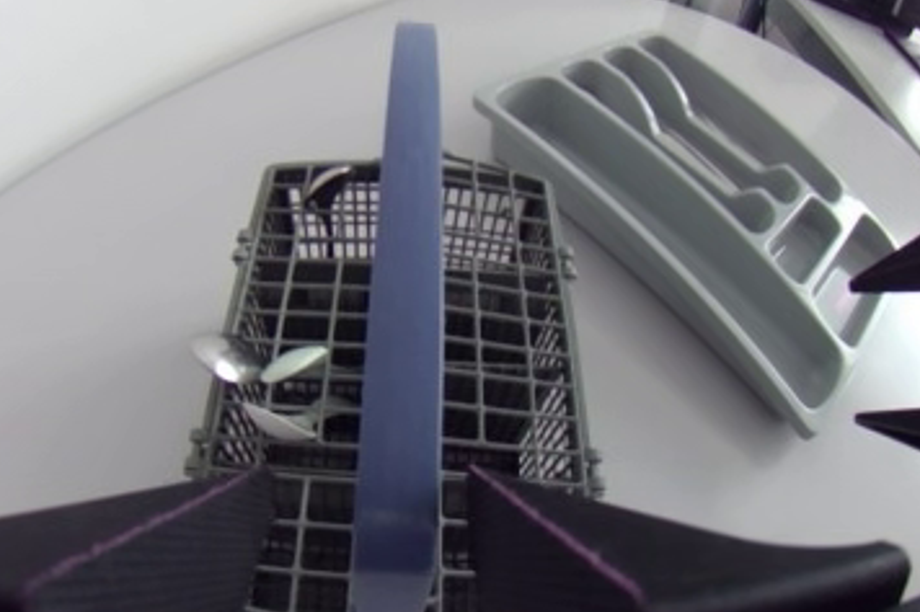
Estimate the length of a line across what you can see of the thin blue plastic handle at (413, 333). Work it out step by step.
Actual span ≈ 1.8 cm
Edges: (367, 331), (439, 335)
Apparent span = √((439 - 367)² + (335 - 331)²) = 72 px
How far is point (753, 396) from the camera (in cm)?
35.7
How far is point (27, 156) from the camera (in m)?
0.468
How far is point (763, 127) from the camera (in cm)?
47.7
